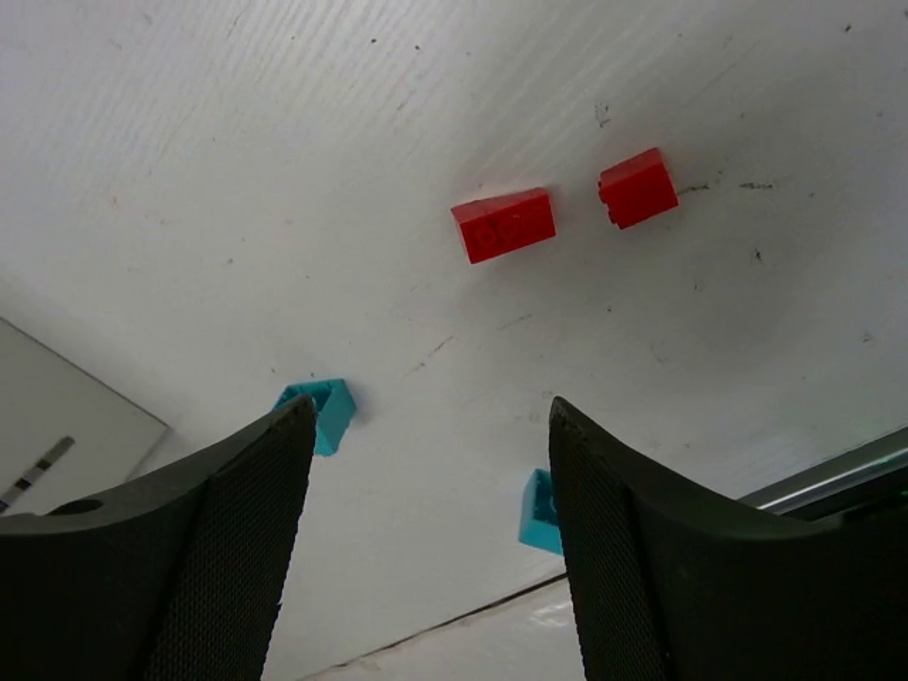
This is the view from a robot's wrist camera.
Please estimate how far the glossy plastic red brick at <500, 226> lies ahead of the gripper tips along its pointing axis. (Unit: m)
0.072 m
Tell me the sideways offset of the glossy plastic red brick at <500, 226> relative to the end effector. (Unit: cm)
right: 2.1 cm
